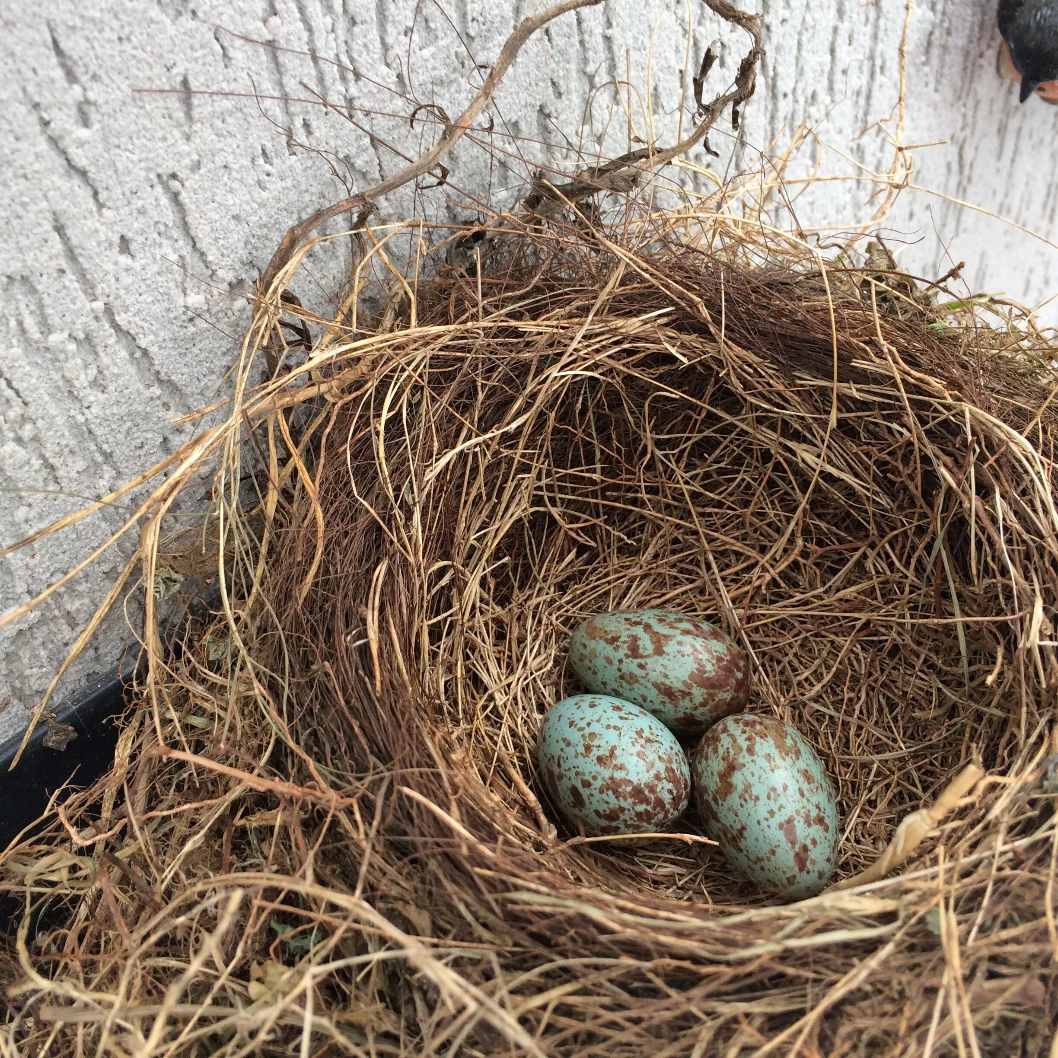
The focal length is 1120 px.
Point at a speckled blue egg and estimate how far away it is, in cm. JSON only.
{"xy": [767, 804], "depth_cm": 15.0}
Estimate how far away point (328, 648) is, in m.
0.144
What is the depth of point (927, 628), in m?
0.168
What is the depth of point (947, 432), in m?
0.163
